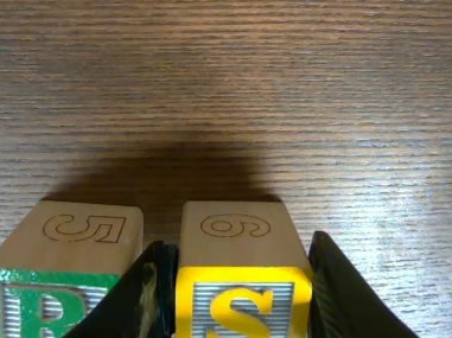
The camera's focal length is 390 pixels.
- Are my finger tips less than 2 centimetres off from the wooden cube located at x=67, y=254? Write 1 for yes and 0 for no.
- 0
